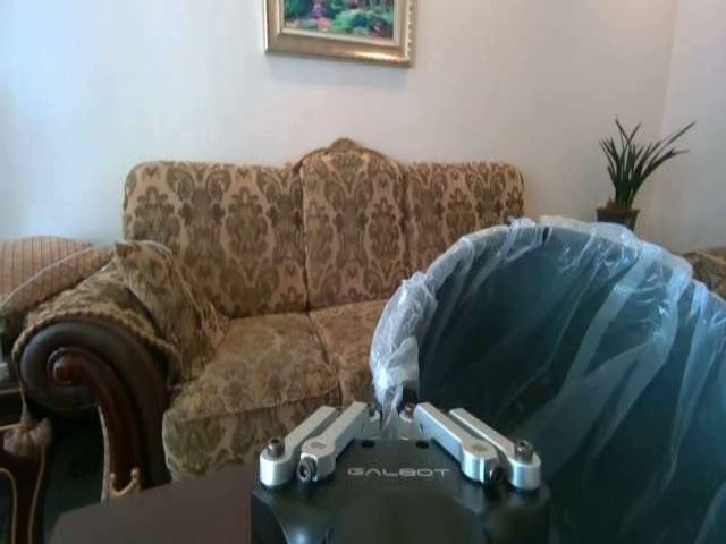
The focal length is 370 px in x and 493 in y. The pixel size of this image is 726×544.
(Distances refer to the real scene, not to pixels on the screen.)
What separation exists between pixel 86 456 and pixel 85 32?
1375 millimetres

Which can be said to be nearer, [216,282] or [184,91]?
[216,282]

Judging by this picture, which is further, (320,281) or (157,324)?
(320,281)

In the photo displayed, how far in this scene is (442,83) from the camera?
2.194 meters

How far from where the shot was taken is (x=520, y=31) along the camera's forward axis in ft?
7.594

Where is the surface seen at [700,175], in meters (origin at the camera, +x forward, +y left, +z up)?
(2.673, -2.482, 0.548)

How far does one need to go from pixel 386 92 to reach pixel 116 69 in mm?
1324

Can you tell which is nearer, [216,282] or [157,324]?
[157,324]

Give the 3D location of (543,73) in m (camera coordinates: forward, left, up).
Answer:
(2.414, -1.191, 1.000)

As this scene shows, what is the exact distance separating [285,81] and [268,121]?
0.183 metres

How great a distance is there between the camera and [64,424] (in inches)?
41.07

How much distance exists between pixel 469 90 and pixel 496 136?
0.969 ft

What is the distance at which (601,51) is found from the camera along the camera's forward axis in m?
2.553

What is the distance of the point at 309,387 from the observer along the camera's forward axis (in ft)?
3.881

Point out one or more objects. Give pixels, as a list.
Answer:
- bin [567, 373]

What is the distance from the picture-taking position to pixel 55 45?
1.594 metres

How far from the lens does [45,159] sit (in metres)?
1.636

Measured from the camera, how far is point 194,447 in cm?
107.5
